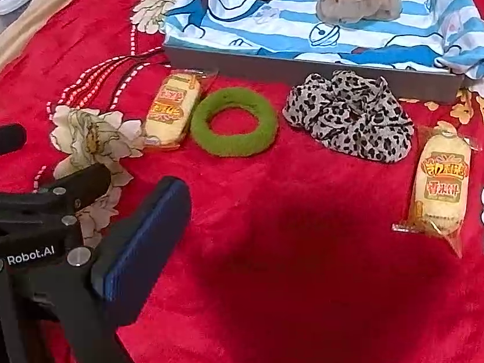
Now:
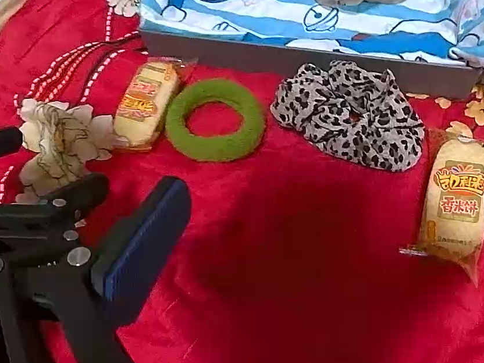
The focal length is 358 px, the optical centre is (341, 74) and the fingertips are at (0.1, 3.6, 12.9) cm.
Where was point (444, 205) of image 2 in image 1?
[429, 188]
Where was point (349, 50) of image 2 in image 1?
[349, 62]
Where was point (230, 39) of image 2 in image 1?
[245, 53]
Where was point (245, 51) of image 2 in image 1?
[259, 63]
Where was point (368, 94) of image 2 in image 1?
[365, 97]
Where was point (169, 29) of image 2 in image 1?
[192, 44]
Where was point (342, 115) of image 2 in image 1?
[343, 115]
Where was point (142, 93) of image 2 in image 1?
[170, 100]
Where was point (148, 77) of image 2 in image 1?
[174, 86]
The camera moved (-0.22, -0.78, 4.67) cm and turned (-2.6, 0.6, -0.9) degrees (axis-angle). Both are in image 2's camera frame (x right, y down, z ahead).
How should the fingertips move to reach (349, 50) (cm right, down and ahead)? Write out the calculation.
In image 1: (349, 62)
Lens distortion: small
Without the rotation = (349, 62) rotated by (2.6, -0.6, 0.9) degrees = (346, 46)
Disparity in y = 46 − 50 = -4 px, too small to triangulate
Estimated depth ≈ 28.5 cm
Right of the camera = (x − centre x) × depth / focal length = (349 − 341) × 28.5 / 358 = 0.6 cm
Down from the camera = (y − centre y) × depth / focal length = (50 − 74) × 28.5 / 358 = -1.9 cm
From the fingertips = (right, down, depth) − fingertips = (0.6, -1.9, 28.5) − (0.1, 3.6, 12.9) = (0.5, -5.5, 15.6) cm
Between the fingers? no
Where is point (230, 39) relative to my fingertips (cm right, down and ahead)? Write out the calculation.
In image 1: (245, 53)
Lens distortion: too large to triangulate
Estimated depth ≈ 29.1 cm
Right of the camera ≈ -9.4 cm
Down from the camera ≈ -3.0 cm
From the fingertips = (right, down, depth) − fingertips = (-9.4, -3.0, 29.1) − (0.1, 3.6, 12.9) = (-9.5, -6.6, 16.2) cm
Between the fingers? no
